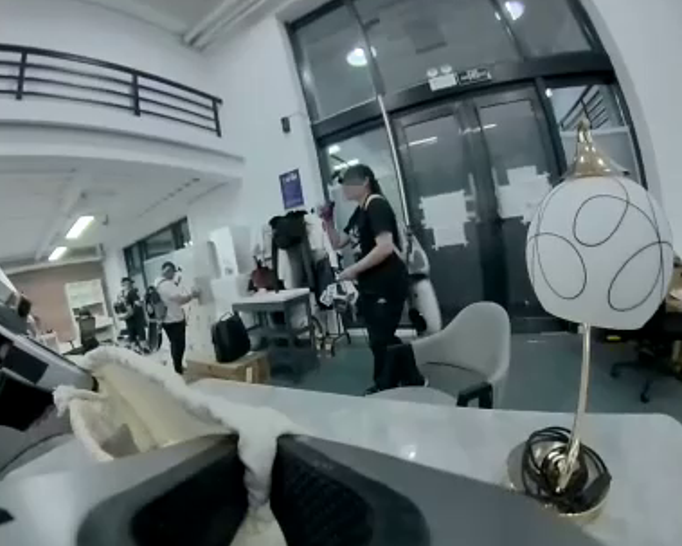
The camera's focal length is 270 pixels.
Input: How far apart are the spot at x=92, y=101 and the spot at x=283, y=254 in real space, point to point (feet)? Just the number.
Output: 8.7
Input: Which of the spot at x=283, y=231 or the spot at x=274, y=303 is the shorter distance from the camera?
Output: spot at x=274, y=303
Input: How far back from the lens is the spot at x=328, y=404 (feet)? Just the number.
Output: 1.8
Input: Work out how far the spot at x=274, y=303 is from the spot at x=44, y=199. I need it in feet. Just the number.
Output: 11.0
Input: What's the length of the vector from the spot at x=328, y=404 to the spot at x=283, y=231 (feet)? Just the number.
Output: 8.3
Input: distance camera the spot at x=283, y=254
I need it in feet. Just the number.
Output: 9.6
